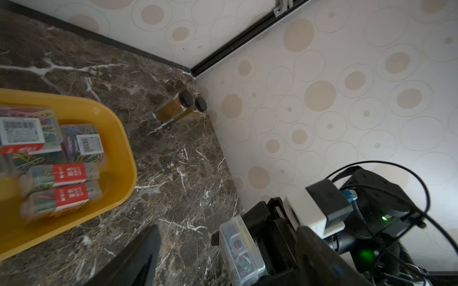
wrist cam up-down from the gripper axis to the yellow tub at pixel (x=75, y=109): 0.019 m up
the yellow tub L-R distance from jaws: 0.236 m left
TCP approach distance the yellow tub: 0.183 m
